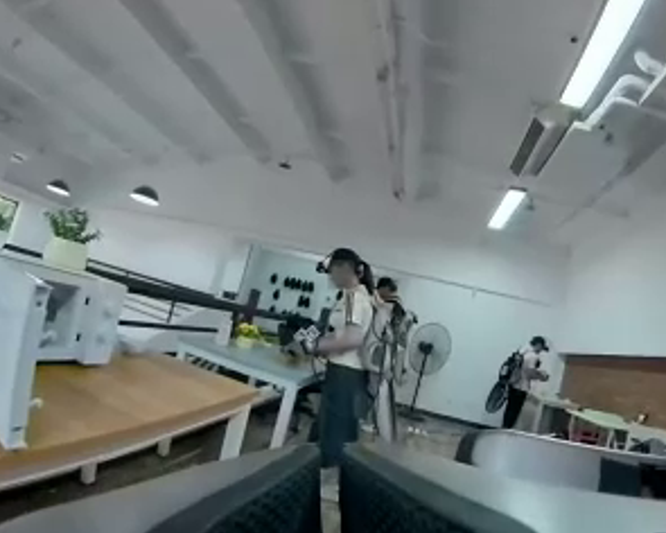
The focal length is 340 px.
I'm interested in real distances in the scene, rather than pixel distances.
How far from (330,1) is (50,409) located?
3.225 metres

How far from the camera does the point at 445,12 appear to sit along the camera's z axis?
2.243 metres

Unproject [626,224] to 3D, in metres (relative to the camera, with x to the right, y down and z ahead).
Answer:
(3.818, -0.572, 3.677)

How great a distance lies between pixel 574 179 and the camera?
355.2 centimetres

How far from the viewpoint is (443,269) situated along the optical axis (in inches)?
209.05

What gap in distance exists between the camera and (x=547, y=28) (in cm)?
203.6

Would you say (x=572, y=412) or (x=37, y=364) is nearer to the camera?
(x=37, y=364)

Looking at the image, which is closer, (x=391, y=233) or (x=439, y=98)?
(x=439, y=98)

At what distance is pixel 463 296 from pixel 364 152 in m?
2.688

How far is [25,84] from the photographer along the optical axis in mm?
3511

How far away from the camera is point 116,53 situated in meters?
3.354

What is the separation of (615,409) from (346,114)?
4771 mm

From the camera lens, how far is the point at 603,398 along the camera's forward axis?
11.074 feet

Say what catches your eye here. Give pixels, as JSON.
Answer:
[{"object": "microwave", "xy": [44, 317]}]

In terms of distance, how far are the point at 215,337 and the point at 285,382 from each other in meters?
0.610

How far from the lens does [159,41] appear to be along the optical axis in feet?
10.074

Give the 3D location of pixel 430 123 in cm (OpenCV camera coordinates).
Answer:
(111.7, -165.1, 371.1)

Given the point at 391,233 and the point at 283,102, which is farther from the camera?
the point at 391,233
